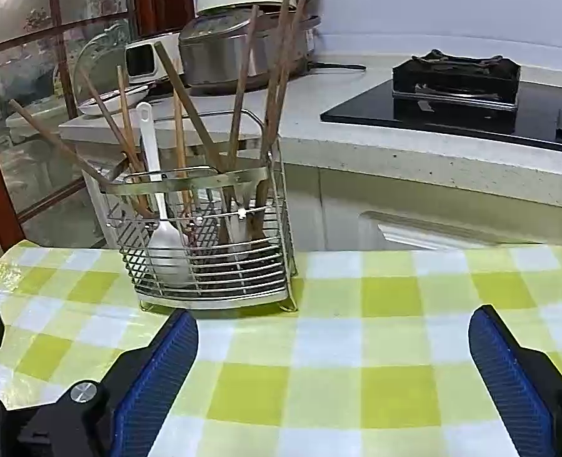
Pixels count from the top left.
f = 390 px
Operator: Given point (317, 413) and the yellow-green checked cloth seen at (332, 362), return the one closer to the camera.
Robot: Going with point (317, 413).
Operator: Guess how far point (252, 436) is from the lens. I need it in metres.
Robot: It's about 0.244 m away.
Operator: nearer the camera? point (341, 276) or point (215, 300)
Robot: I'd say point (215, 300).
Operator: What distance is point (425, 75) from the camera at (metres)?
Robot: 0.559 m, roughly.
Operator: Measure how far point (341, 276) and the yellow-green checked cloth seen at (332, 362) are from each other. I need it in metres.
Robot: roughly 0.112 m
